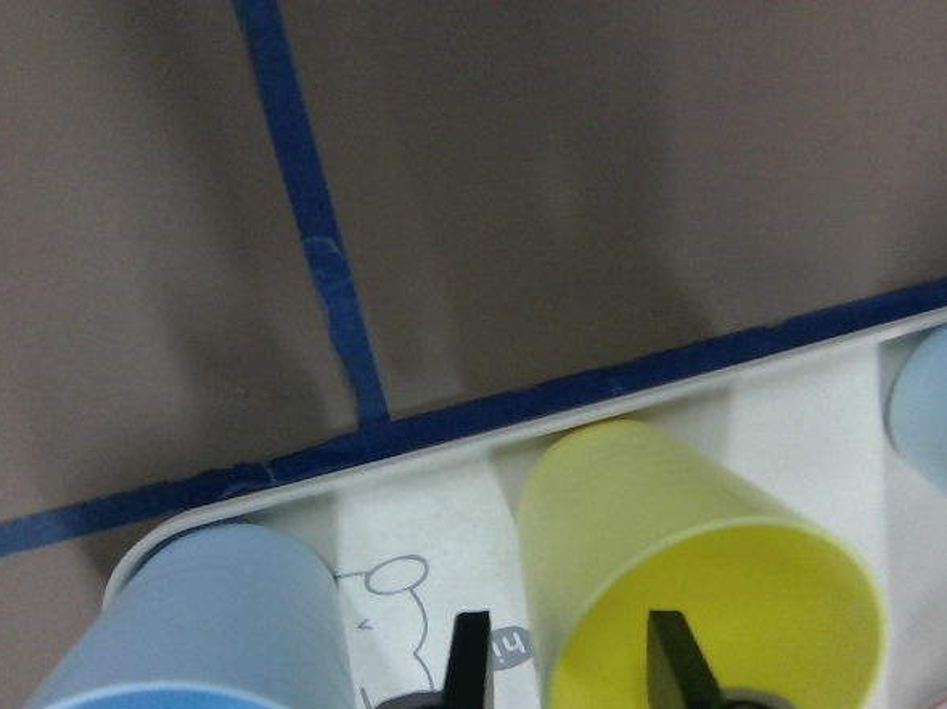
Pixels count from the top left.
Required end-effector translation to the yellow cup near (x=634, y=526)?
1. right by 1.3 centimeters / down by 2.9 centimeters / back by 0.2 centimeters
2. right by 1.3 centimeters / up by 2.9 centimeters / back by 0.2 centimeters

2.

